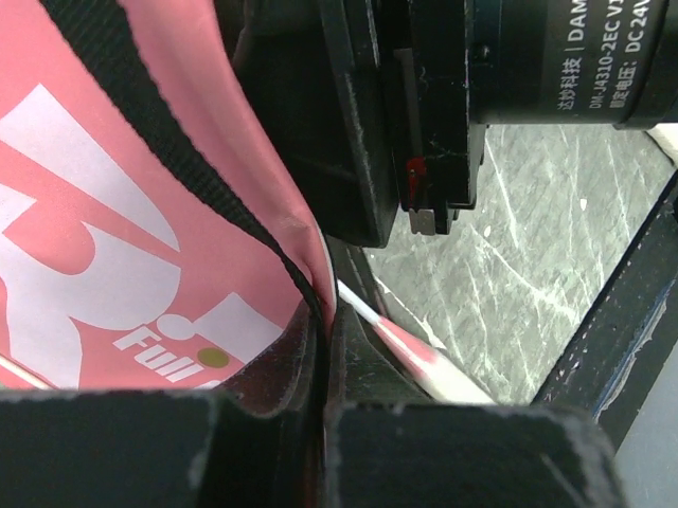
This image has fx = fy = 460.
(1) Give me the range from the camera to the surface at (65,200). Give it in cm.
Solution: 15.4 centimetres
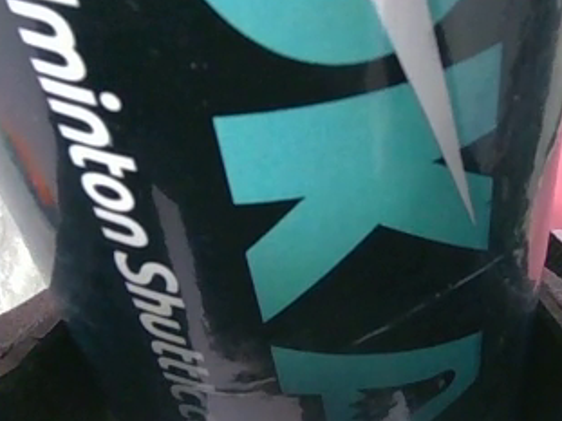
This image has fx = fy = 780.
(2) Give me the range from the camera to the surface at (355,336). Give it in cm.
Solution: 8.7 centimetres
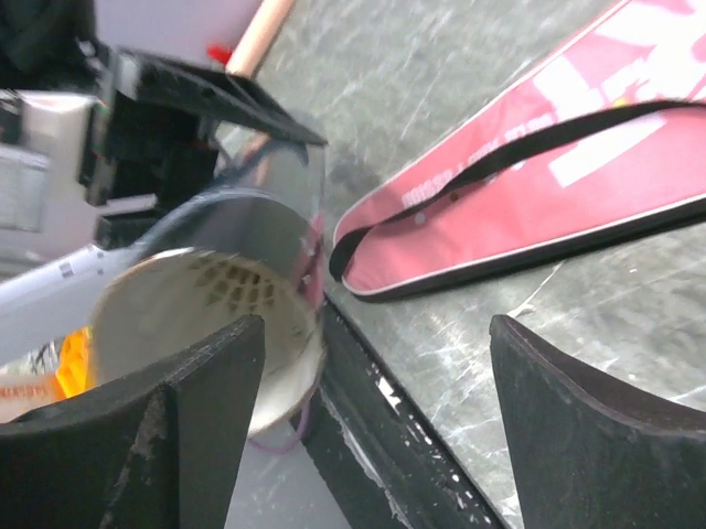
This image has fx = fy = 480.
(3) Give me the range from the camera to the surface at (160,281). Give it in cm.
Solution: 15.4 centimetres
